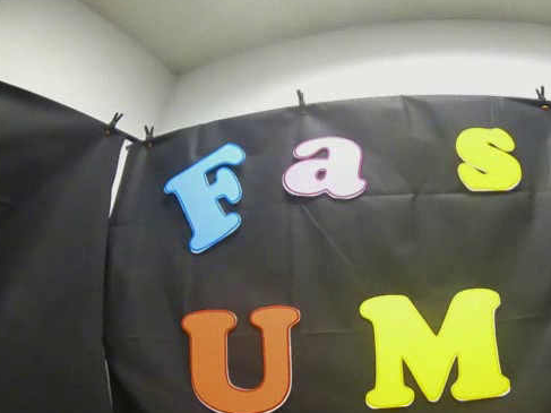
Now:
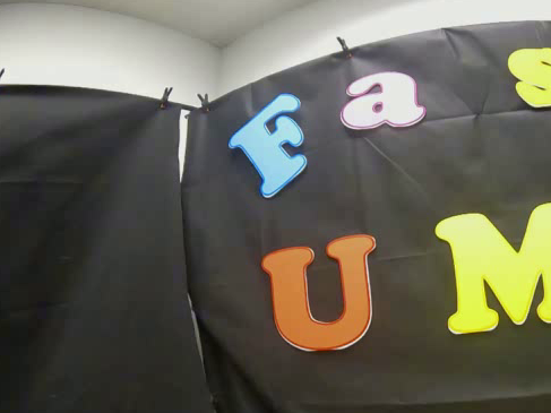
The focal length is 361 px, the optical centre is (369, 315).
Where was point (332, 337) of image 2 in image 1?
[249, 404]
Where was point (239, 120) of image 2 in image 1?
[180, 163]
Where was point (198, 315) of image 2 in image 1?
[111, 365]
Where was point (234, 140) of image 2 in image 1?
[171, 185]
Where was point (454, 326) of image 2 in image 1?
[371, 401]
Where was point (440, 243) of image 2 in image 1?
[363, 322]
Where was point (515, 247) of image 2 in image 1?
[434, 330]
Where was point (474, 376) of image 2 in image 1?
out of view
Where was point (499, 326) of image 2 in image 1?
[414, 403]
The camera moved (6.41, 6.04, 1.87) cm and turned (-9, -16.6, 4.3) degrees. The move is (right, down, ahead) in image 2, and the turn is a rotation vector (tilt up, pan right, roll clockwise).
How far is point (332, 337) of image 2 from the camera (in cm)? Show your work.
Match in image 1: (249, 404)
Lens distortion: too large to triangulate
Depth ≈ 89.6 cm
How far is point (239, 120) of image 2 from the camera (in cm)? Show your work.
Match in image 1: (180, 163)
Lens distortion: too large to triangulate
Depth ≈ 96.9 cm
